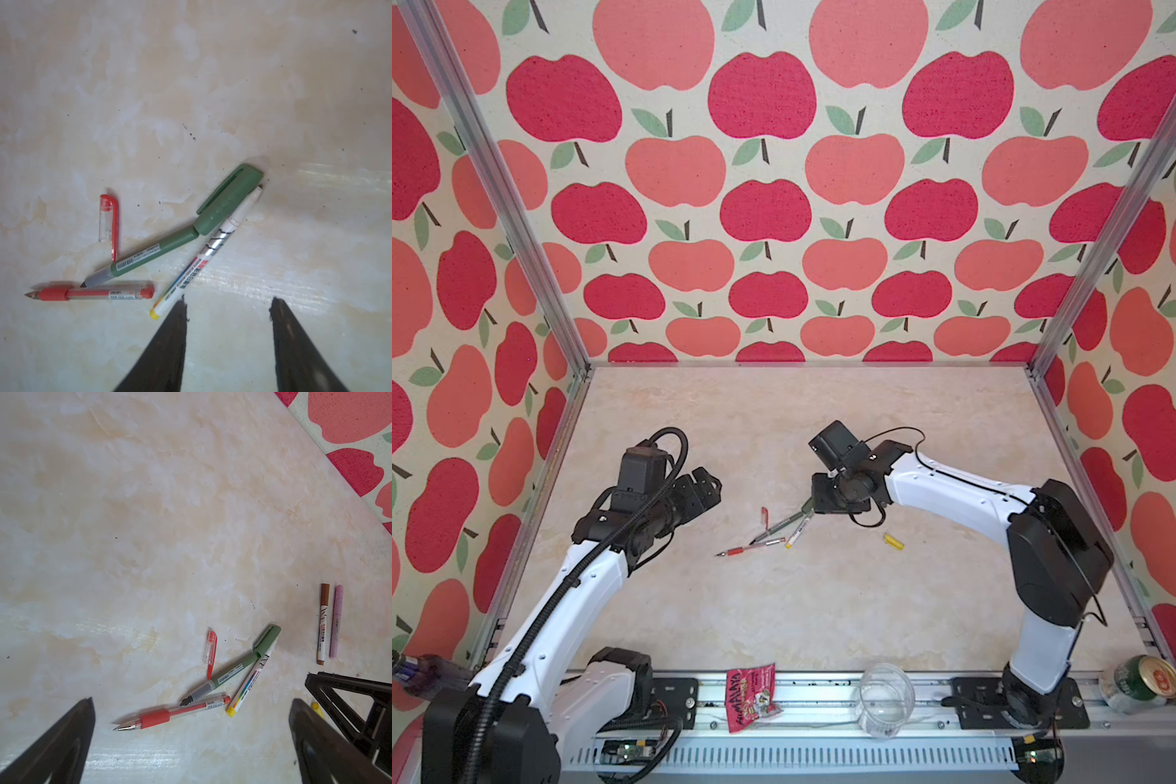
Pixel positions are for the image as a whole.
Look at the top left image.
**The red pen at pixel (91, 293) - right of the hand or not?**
nope

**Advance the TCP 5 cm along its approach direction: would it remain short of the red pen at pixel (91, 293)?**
yep

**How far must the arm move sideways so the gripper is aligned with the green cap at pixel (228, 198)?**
right 0.2 cm

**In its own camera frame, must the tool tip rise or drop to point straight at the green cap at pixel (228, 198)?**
up

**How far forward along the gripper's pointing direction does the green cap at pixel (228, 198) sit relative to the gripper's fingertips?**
approximately 6.7 cm

